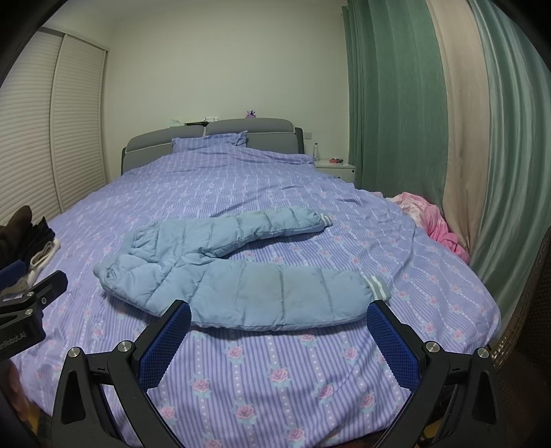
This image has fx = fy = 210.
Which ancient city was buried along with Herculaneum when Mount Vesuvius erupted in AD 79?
Pompeii was buried along with Herculaneum in that eruption.
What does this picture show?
It shows a bedroom with a large bed under a purple striped floral cover, a light blue padded jacket lying on it, green and beige curtains to the right, and dark gripper fingers in the foreground.
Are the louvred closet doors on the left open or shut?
The louvred closet doors are shut.
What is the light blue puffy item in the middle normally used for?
Keeping someone warm when worn
Say whether the pink garment at x=434, y=221 sits closer to the lens than the spot at pixel x=203, y=254 does. (Y/N)
N
The pink garment at x=434, y=221 and the spot at pixel x=424, y=106: distance? Answer in a sentence.
Going straight from the pink garment at x=434, y=221 to the spot at pixel x=424, y=106 covers 78cm.
